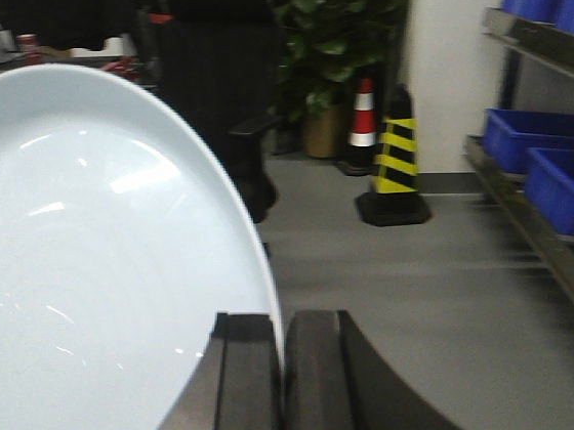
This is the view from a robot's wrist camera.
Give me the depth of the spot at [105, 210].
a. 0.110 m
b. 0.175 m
b
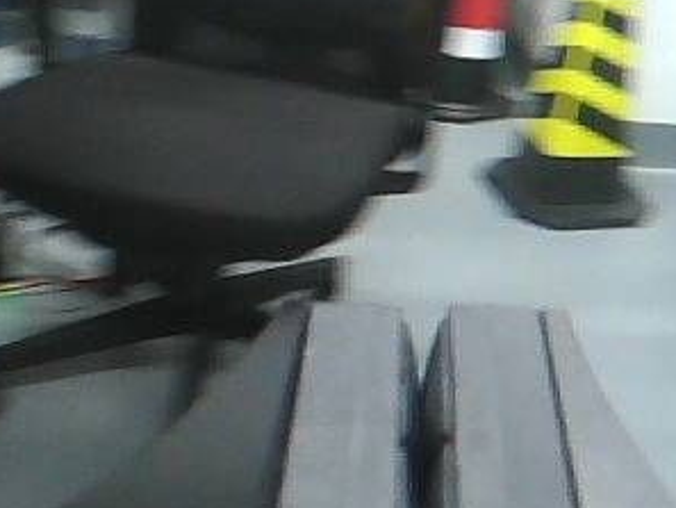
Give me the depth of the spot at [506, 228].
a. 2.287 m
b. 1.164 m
a
